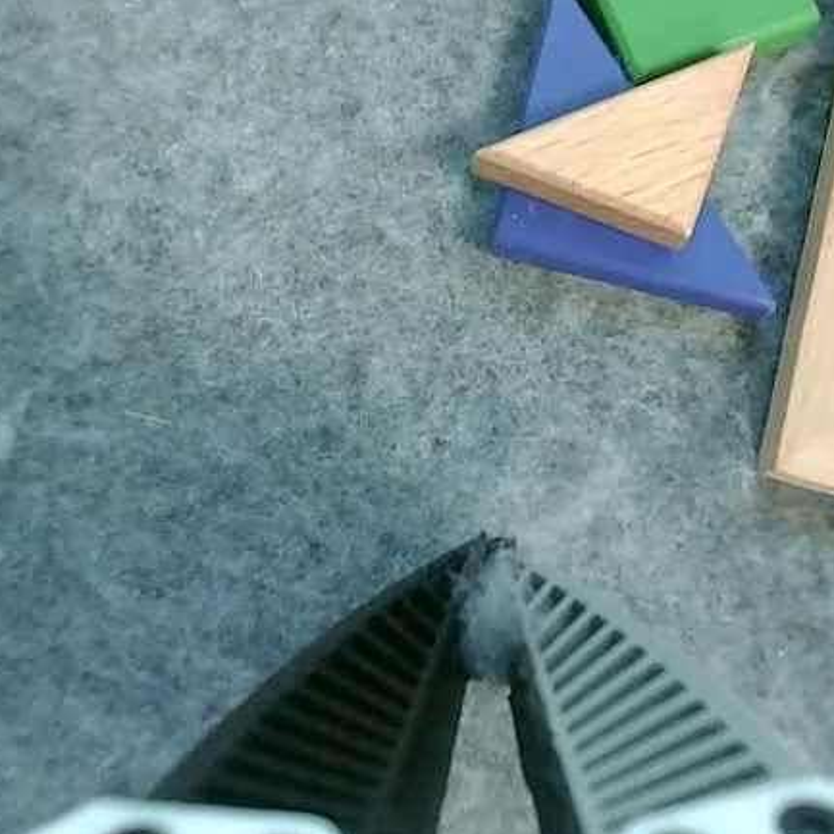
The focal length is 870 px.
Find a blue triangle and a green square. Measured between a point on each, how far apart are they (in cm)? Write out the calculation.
Blue triangle: pixel (650, 259), depth ≈ 13.8 cm
Green square: pixel (698, 6), depth ≈ 14.6 cm
Gap across the image ≈ 4.4 cm
Depth gap = 14.6 - 13.8 = 0.8 cm
Total distance = sqrt(gap across the image^2 + depth gap^2) = sqrt(4.4^2 + 0.8^2) = 4.5 cm
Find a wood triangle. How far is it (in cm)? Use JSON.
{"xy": [630, 145], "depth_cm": 13.2}
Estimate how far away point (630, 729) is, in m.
0.088
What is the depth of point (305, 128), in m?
0.146
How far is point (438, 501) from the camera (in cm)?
13.9
